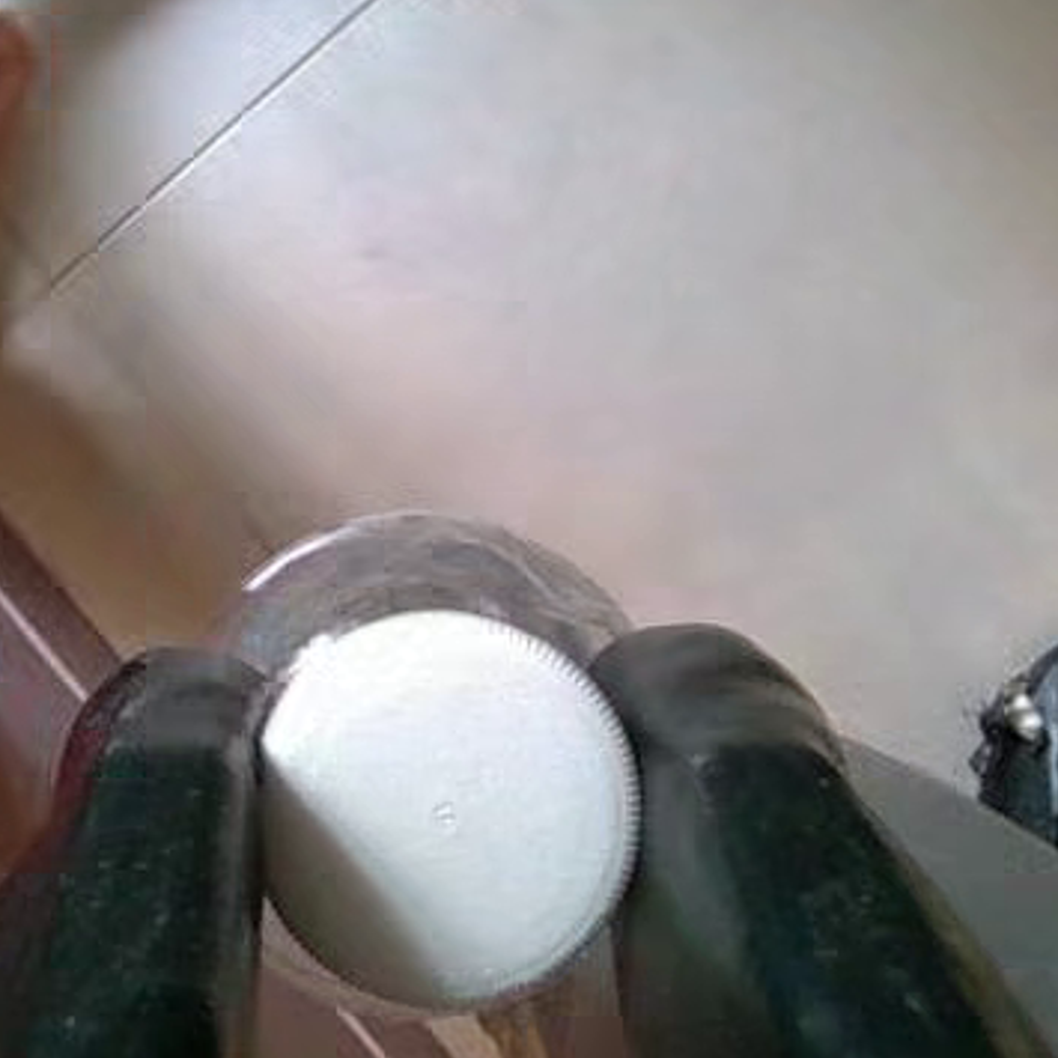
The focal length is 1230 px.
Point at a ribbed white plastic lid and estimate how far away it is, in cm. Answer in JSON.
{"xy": [451, 797], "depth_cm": 8.2}
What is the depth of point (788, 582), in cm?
61.9
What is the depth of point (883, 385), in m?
0.605
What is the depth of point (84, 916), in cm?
6.2
